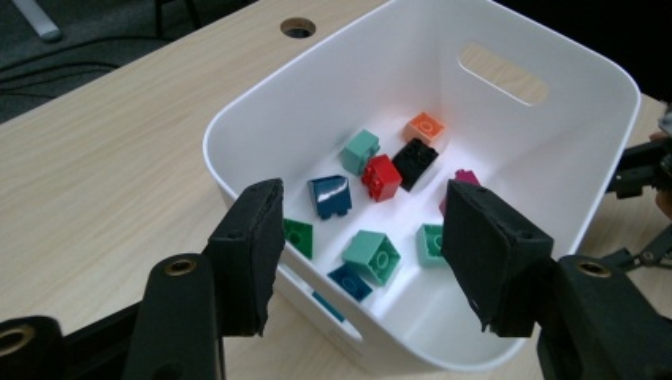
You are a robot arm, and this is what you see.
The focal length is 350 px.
Tell me the width of the green studded block seen at (371, 255) in the real world. Report lengths in mm. Tell me briefly.

42 mm or so.

hey which is further back, the green studded block seen at (371, 255) or the red plastic building brick seen at (381, 178)
Answer in a sentence.

The red plastic building brick is the more distant one.

Am I right that the red plastic building brick seen at (381, 178) is wider than 72 mm? (Y/N)

N

I want to know how far the green studded block seen at (371, 255) is from the red plastic building brick seen at (381, 178). Report lengths in mm. Answer in a sentence.

The distance is about 75 mm.

